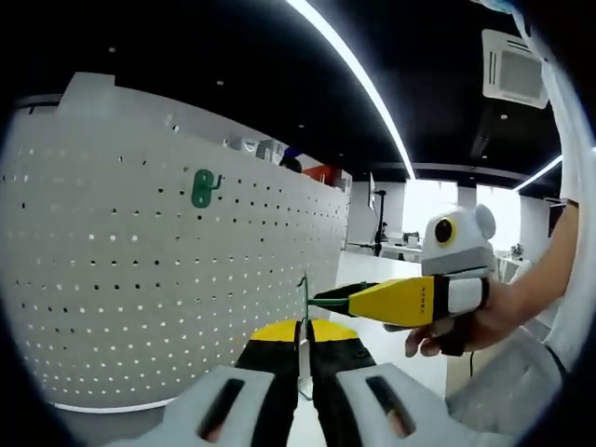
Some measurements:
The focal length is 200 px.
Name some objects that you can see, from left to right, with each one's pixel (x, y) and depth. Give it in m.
- green pegboard hook: [203, 186], 0.206 m
- black tripod stand: [377, 248], 2.221 m
- white desk: [411, 254], 3.224 m

